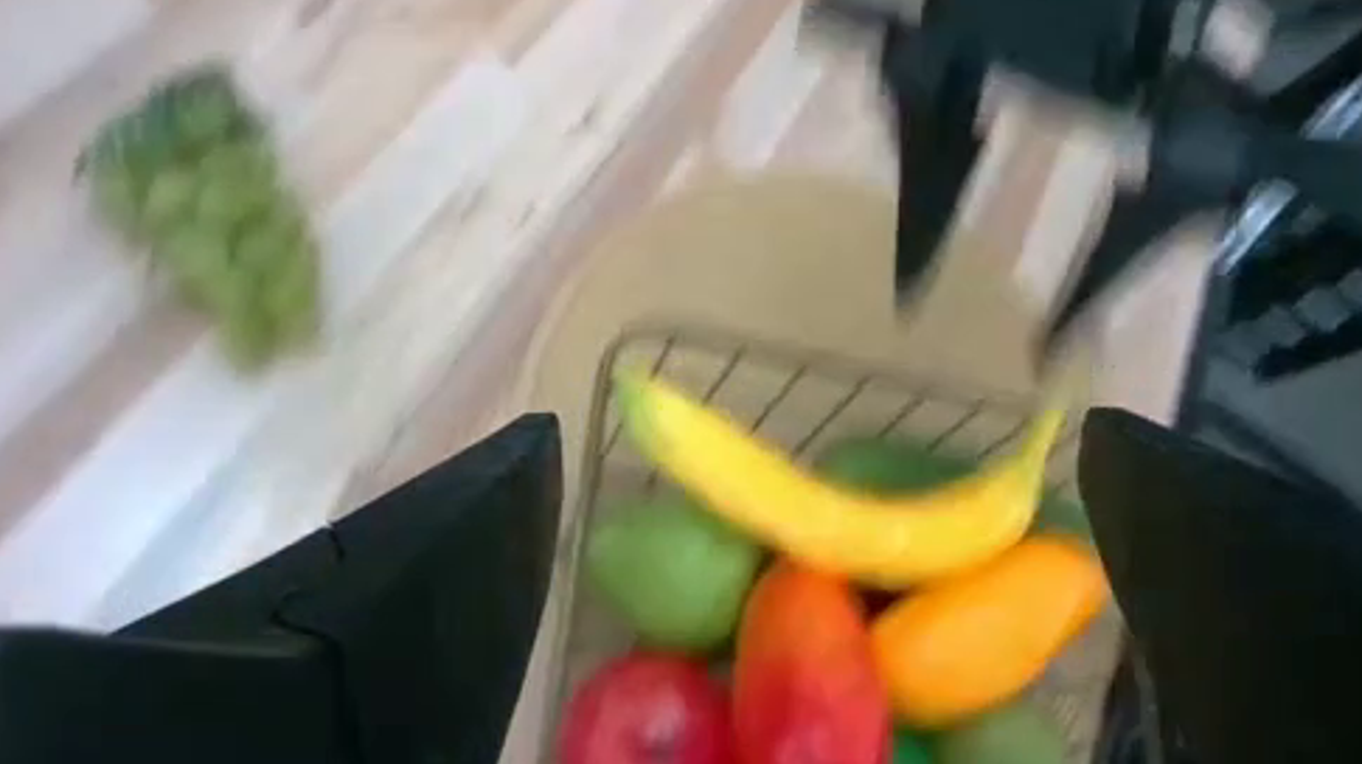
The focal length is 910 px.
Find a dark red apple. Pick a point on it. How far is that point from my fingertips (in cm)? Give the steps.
Where the fingertips would meet: at (822, 456), depth: about 11.0 cm
Dark red apple: at (647, 726), depth: about 34.8 cm
Forward = object depth - fingertip depth = 34.8 - 11.0 = 23.8 cm
Right of the fingertips: about -4.5 cm
Down from the fingertips: about 14.6 cm
Total distance = sqrt(forward^2 + right^2 + down^2) = sqrt(23.8^2 + (-4.5)^2 + 14.6^2) = 28.3 cm
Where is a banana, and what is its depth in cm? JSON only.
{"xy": [888, 540], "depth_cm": 36.8}
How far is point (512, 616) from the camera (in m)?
0.09
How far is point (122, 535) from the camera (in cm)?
37.5
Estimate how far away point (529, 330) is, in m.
0.47
